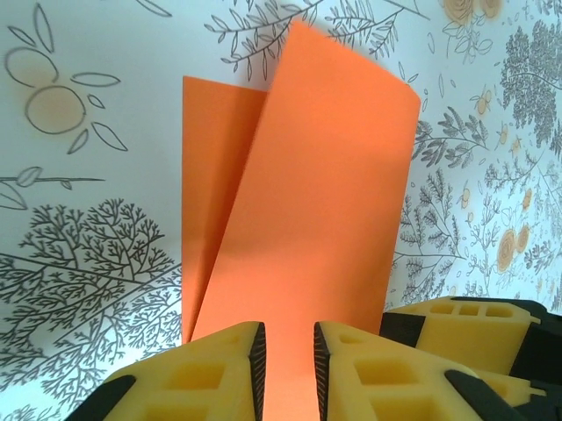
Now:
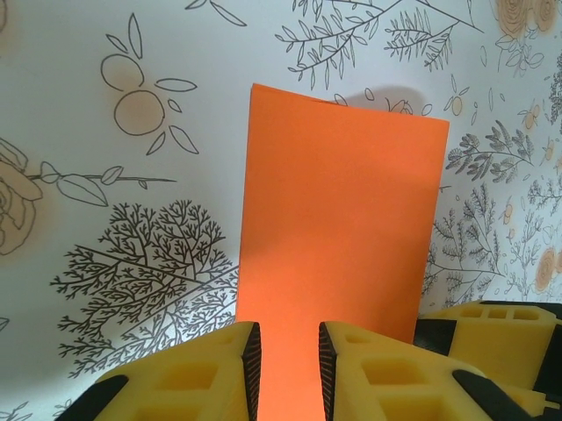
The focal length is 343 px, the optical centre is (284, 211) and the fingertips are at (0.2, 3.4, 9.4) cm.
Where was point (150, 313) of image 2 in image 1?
[85, 318]
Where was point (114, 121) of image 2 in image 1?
[27, 119]
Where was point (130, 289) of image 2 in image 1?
[60, 295]
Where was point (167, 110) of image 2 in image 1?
[88, 107]
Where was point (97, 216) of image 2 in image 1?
[15, 220]
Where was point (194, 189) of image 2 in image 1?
[125, 187]
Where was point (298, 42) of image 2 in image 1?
[230, 32]
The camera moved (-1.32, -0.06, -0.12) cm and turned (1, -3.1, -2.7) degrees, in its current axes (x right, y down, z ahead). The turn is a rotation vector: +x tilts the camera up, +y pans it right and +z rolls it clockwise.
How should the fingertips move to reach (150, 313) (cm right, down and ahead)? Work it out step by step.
Same point in image 1: (85, 318)
Lens distortion: small
With the camera's turn undone = (85, 318) rotated by (-1, 3.1, 2.7) degrees = (103, 312)
Shift in x = 103 - 150 = -47 px
Pixels from centre = 103 - 284 = -181 px
Depth = (focal length · move right - pixels from centre · move ahead) / shift = (343 · (-1.32) - (-181) · (-0.12)) / (-47) = (-452.76 - 21.72) / (-47) = -474.48 / (-47) = 10.1 cm
Right of the camera = (x - centre x) · depth / focal length = (150 - 284) · 10.1 / 343 = -3.9 cm
Down from the camera = (y - centre y) · depth / focal length = (313 - 211) · 10.1 / 343 = 3.0 cm
From the fingertips = (right, down, depth) - fingertips = (-3.9, 3.0, 10.1) - (0.2, 3.4, 9.4) = (-4.1, -0.4, 0.7) cm
Is that point where the fingertips would close? maybe
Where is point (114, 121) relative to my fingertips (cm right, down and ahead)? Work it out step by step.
Same point in image 1: (27, 119)
Lens distortion: small
With the camera's turn undone = (27, 119) rotated by (-1, 3.1, 2.7) degrees = (60, 118)
Shift in x = 60 - 114 = -54 px
Pixels from centre = 60 - 284 = -224 px
Depth = (focal length · move right - pixels from centre · move ahead) / shift = (343 · (-1.32) - (-224) · (-0.12)) / (-54) = (-452.76 - 26.88) / (-54) = -479.64 / (-54) = 8.9 cm
Right of the camera = (x - centre x) · depth / focal length = (114 - 284) · 8.9 / 343 = -4.4 cm
Down from the camera = (y - centre y) · depth / focal length = (121 - 211) · 8.9 / 343 = -2.3 cm
From the fingertips = (right, down, depth) - fingertips = (-4.4, -2.3, 8.9) - (0.2, 3.4, 9.4) = (-4.6, -5.7, -0.5) cm
Is that point where the fingertips would close? no
